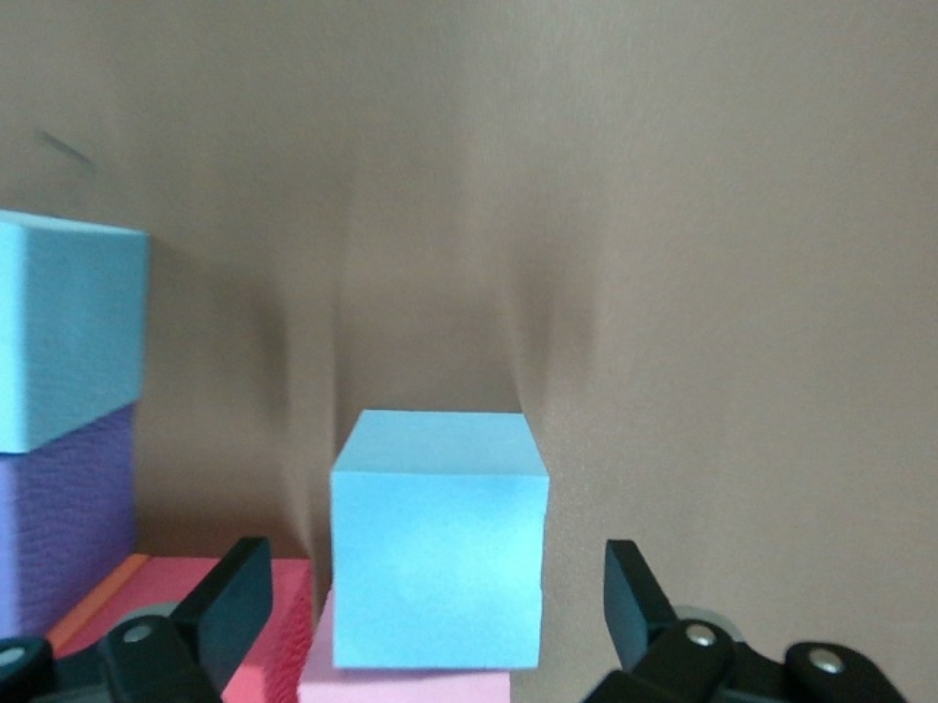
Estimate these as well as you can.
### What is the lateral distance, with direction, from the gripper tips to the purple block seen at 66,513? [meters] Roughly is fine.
left: 0.11 meters

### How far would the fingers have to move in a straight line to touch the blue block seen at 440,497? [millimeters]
about 29 millimeters

